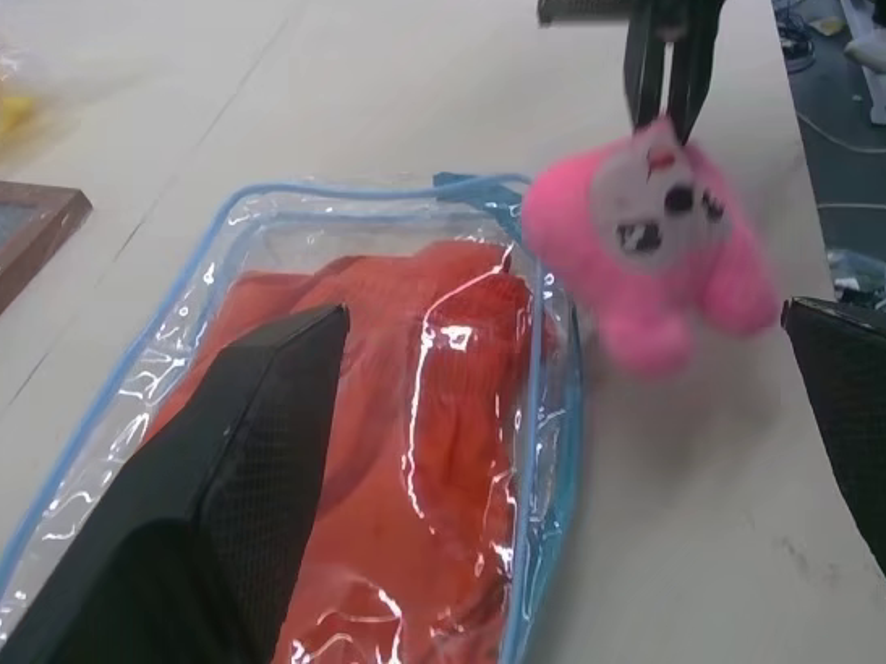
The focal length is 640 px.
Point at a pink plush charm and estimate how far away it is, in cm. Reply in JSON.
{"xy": [634, 219], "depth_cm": 22.3}
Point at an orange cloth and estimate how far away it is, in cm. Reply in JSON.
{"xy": [404, 578], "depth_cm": 22.1}
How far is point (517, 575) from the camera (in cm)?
22.1
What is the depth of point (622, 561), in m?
0.234
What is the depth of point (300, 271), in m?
0.343
